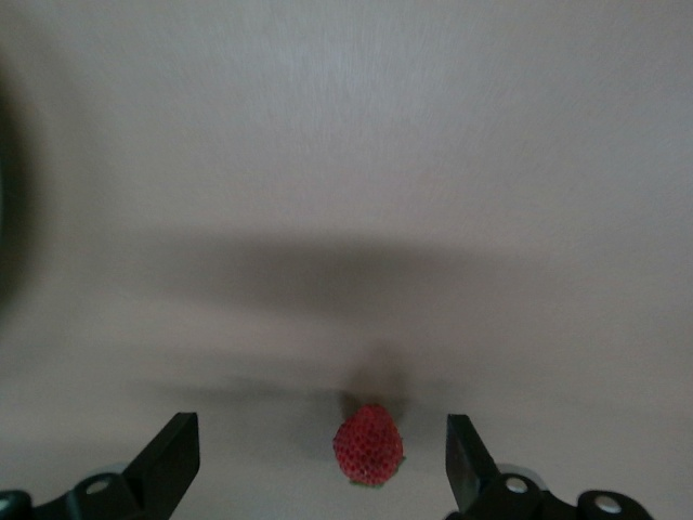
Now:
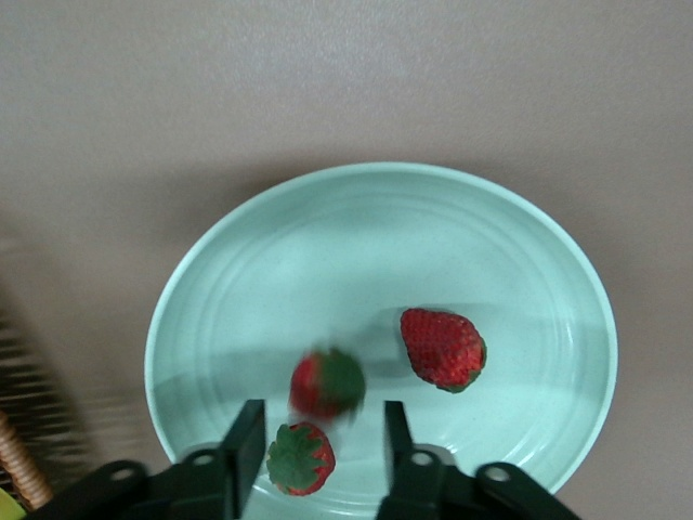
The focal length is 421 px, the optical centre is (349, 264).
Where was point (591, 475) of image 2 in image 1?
[63, 376]
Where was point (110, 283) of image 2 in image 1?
out of view
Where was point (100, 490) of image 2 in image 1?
on the gripper
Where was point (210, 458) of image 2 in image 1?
on the gripper
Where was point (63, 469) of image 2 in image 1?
out of view
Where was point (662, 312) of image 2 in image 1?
[124, 177]
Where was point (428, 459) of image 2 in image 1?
on the gripper
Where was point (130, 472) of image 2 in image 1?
on the gripper
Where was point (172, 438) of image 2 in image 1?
out of view
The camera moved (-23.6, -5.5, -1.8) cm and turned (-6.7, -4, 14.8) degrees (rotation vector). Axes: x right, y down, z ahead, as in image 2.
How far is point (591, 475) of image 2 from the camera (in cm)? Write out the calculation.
Same point in image 1: (63, 376)
Lens distortion: small
Corrected for the turn = (63, 376) rotated by (6.7, 4, -14.8) degrees = (141, 382)
Disparity in x = 141 - 591 = -450 px
Pixels from centre = 141 - 349 = -208 px
Depth = (focal length * move right - pixels from centre * move ahead) / disparity = (421 * (-23.6) - (-208) * (-1.8)) / (-450) = (-9935.6 - 374.4) / (-450) = -10310 / (-450) = 22.9 cm
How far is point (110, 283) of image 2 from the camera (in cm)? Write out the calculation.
Same point in image 1: out of view, so can't triangulate
Depth ~ 18.4 cm
